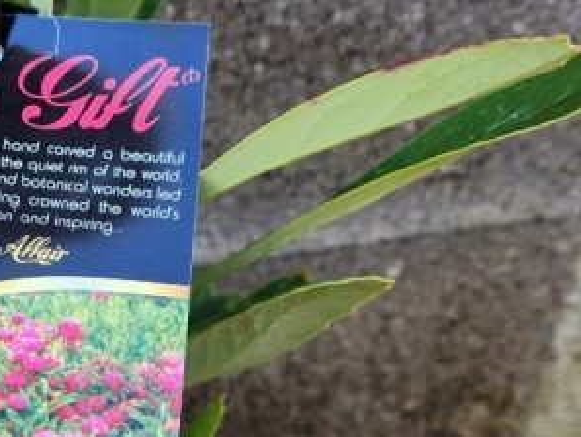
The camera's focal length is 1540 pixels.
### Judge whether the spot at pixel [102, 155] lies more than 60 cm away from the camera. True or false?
False.

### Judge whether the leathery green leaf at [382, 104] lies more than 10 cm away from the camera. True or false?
True.

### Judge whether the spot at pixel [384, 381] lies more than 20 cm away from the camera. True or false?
True.

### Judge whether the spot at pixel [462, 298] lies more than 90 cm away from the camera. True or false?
False.

